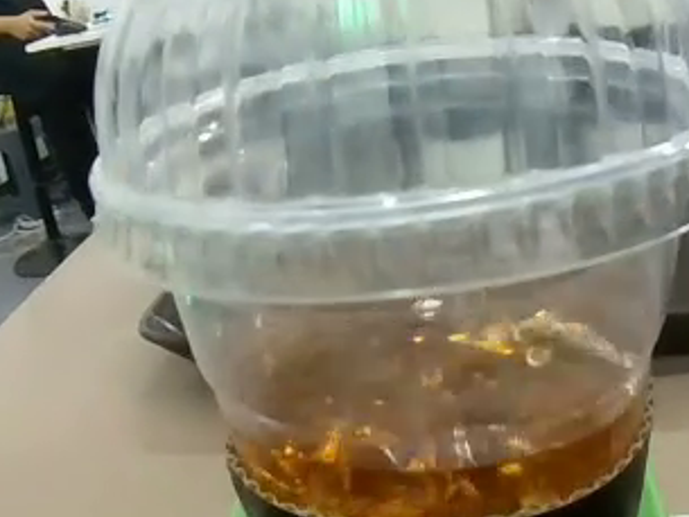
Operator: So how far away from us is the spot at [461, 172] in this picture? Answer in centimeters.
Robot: 7.6 centimetres
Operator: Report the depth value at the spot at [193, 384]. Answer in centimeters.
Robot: 34.8 centimetres
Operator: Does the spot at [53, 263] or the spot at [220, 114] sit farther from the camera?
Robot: the spot at [53, 263]
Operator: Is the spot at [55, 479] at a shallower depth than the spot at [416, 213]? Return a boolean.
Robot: false
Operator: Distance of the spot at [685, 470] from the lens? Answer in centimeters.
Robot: 24.4 centimetres
